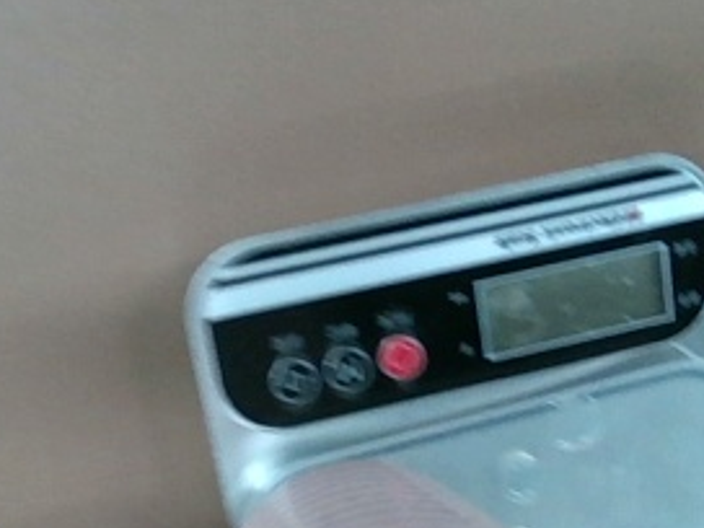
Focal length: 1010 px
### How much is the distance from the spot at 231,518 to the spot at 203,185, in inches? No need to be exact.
4 inches.

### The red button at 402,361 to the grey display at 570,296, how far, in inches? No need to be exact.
2 inches.

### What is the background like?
The background is a plain brownish surface.

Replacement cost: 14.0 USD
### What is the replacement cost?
The replacement cost is 14.0 USD.

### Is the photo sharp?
No, it's rather blurry.

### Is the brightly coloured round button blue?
No, the brightly coloured round button is red.

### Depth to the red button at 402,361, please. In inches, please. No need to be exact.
11 inches.

